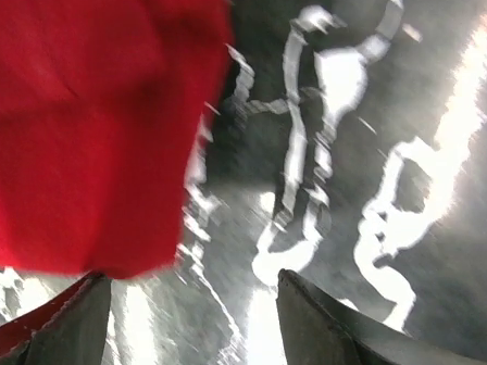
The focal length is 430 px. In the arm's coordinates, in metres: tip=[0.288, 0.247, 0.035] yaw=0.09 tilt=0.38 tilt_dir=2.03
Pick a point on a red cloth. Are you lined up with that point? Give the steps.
Red cloth: at (26, 93)
Where the gripper would land: (201, 240)
Offset right in the picture ~ -0.038 m
Offset up in the picture ~ 0.067 m
Picture right, in the arm's axes = (cos(yaw), sin(yaw)) = (cos(0.09), sin(0.09)) = (0.996, 0.090)
Picture up, in the arm's axes = (-sin(yaw), cos(yaw)) = (-0.090, 0.996)
Move = offset right * picture right + offset up * picture up = -0.038 * (0.996, 0.090) + 0.067 * (-0.090, 0.996) = (-0.044, 0.063) m
New position = tip + move = (0.288, 0.247) + (-0.044, 0.063) = (0.244, 0.310) m
Distance to move = sqrt((-0.044)**2 + 0.063**2) = 0.077 m
Lined up (within 0.02 m)? 0.077 >= 0.02, so no
